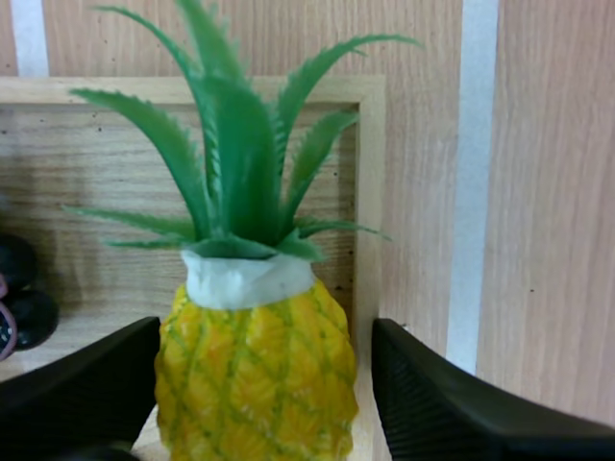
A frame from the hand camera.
Out of pixel (360,147) and pixel (82,184), which is closer in?
Answer: pixel (360,147)
Say the depth of pixel (272,309). A rough figure will do.
Answer: about 3 inches
Kindly provide the distance between pixel (360,147) and pixel (272,309). A rough figure will do.
Answer: about 2 inches
Which of pixel (481,84) and pixel (275,435) is the camera farther from?
Answer: pixel (481,84)
what depth is pixel (301,336) at
A rough figure will do.
Answer: about 3 inches
Let me know the depth of pixel (295,364). A rough figure will do.
Answer: about 3 inches
I'm wondering how far pixel (82,184) is from pixel (275,435). A rough figure will do.
Answer: about 4 inches
